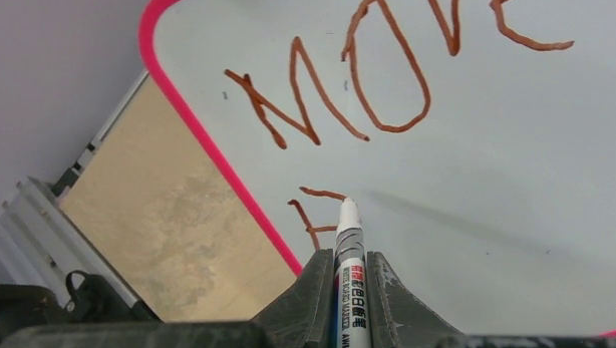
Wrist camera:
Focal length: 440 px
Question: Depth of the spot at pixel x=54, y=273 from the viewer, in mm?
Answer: 511

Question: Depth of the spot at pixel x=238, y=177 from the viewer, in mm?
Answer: 215

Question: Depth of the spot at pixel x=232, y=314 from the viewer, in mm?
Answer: 395

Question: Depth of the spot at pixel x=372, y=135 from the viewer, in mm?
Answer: 197

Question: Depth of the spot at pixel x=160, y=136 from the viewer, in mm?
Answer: 515

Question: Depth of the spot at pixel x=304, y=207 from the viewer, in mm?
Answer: 220

